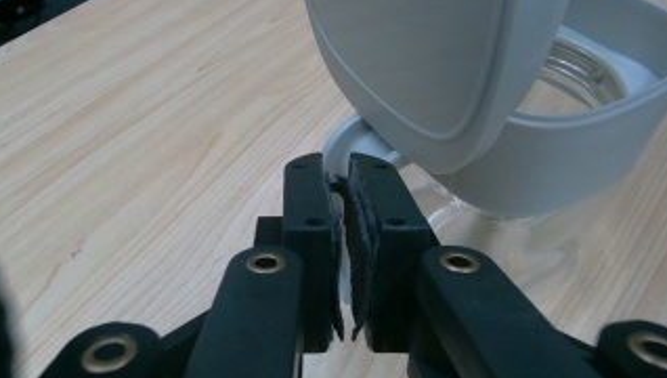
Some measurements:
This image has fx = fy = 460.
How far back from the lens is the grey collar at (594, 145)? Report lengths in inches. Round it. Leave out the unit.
5

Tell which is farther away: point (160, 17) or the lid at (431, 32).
point (160, 17)

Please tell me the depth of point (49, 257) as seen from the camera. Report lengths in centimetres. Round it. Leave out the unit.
22

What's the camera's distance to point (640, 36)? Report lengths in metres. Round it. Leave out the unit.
0.15

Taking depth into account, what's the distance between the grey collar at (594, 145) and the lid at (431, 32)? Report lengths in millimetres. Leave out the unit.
56

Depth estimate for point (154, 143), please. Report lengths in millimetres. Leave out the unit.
273

